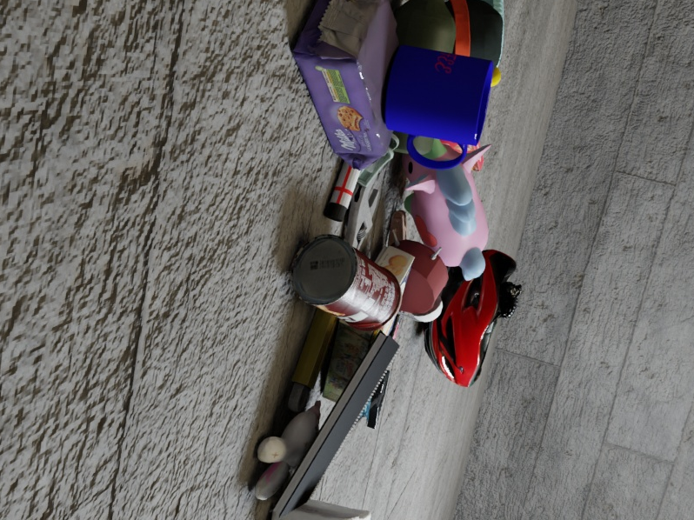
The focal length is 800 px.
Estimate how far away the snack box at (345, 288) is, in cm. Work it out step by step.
Edge pixels: (298, 252), (393, 318)
Actual size ~ 11.5 cm
Apparent size = sqrt((393 - 298)**2 + (318 - 252)**2) = 116 px
Distance from the camera = focal length * actual size / apparent size = 800 * 11.5 / 116 = 79.3 cm
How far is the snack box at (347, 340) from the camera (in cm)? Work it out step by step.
Edge pixels: (407, 254), (327, 399)
Actual size ~ 20.1 cm
Apparent size = sqrt((407 - 327)**2 + (399 - 254)**2) = 166 px
Distance from the camera = focal length * actual size / apparent size = 800 * 20.1 / 166 = 96.9 cm
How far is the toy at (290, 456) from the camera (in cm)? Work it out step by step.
Edge pixels: (320, 403), (252, 492)
Actual size ~ 11.9 cm
Apparent size = sqrt((320 - 252)**2 + (492 - 403)**2) = 112 px
Distance from the camera = focal length * actual size / apparent size = 800 * 11.9 / 112 = 85.0 cm
